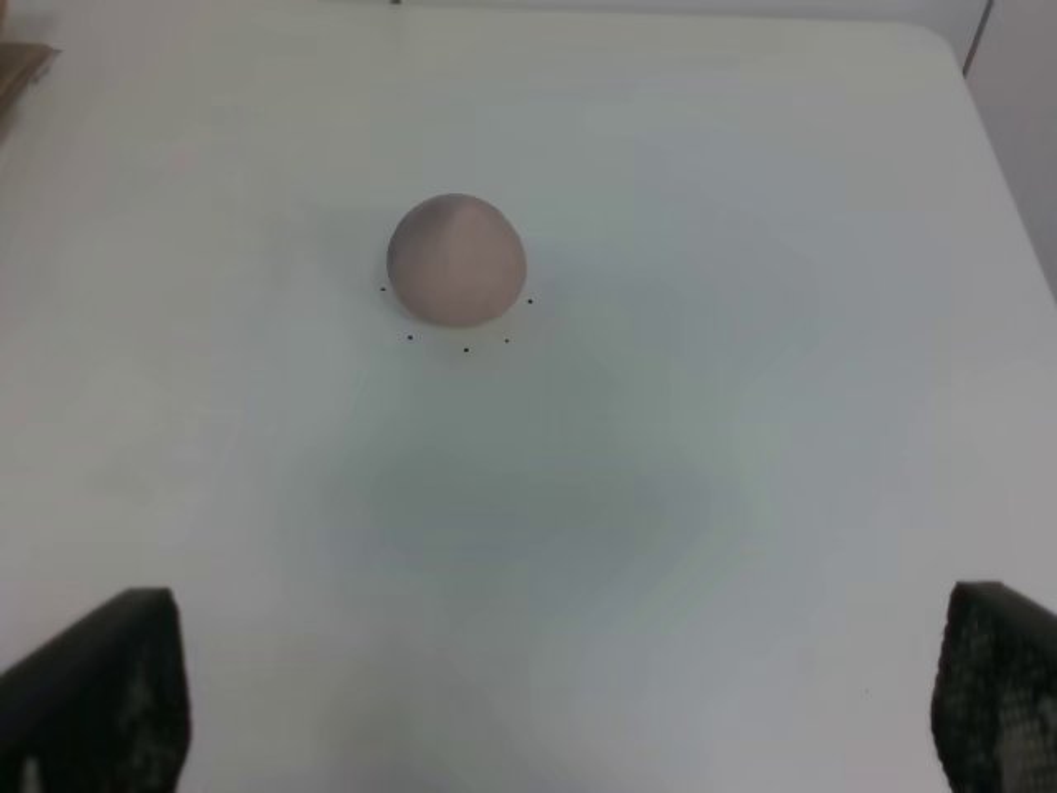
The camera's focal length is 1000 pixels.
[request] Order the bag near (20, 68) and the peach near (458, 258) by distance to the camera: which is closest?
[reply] the peach
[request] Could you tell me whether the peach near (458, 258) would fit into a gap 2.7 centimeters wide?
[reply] nope
